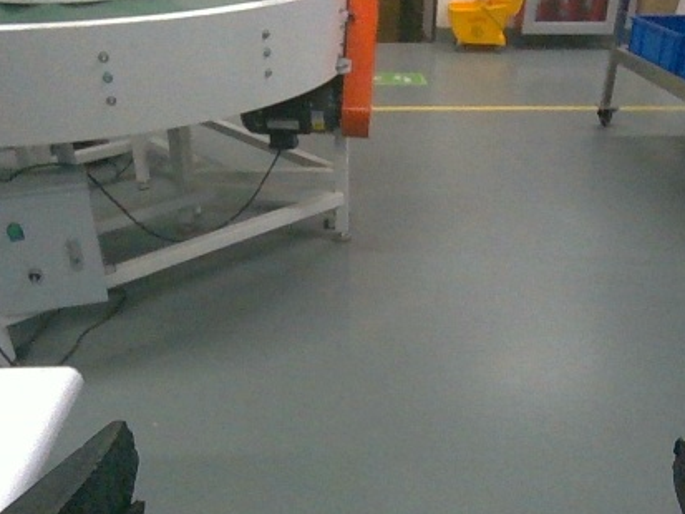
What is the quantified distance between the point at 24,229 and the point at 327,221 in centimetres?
110.3

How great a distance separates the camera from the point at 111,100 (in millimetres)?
1401

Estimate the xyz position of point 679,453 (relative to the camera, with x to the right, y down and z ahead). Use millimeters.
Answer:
(55, 32, 107)

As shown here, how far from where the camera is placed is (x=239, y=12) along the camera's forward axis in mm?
1485

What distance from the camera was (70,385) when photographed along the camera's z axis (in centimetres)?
52.2

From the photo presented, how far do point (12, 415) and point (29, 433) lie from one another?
2.6 cm

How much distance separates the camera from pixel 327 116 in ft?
6.340

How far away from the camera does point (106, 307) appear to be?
1.942 m

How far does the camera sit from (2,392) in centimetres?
51.2

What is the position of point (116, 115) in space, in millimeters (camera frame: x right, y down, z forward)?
(-470, -296, 1416)

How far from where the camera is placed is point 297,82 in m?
1.690

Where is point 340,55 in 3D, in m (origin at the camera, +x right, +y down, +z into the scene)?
(-0.005, -0.565, 1.897)

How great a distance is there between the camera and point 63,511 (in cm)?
7.7

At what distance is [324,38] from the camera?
69.25 inches
